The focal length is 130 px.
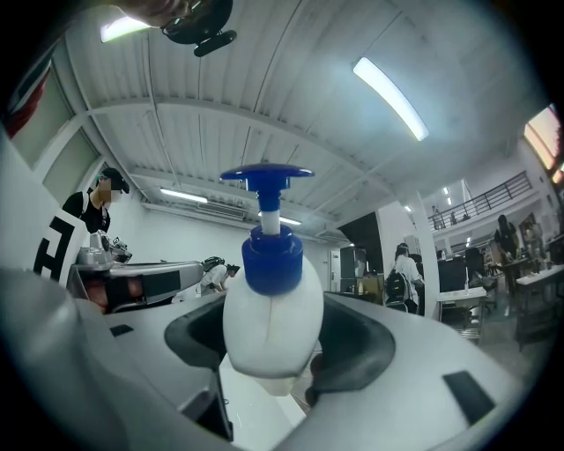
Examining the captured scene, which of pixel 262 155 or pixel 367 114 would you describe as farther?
pixel 262 155

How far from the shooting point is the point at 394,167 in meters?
1.741

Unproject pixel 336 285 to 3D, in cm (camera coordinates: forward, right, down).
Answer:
(458.7, 207.8, 224.1)

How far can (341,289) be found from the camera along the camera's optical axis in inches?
119.00

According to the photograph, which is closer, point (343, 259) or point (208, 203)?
point (208, 203)

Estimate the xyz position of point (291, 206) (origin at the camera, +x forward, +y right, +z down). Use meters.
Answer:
(3.088, 0.234, -0.474)

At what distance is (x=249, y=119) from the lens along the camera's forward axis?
3.977 feet

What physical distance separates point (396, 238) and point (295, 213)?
8.422 feet

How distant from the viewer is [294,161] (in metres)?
2.001

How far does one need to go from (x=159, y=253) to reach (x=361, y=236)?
563.8cm

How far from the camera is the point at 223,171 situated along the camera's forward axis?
2.263 metres

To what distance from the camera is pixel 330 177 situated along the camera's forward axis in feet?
7.354

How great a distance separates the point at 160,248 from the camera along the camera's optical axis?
289.4 centimetres

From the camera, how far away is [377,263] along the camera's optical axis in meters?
3.648

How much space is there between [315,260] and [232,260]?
2837 mm

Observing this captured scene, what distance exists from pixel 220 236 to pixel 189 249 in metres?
0.969

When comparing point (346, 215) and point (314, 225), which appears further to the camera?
point (314, 225)
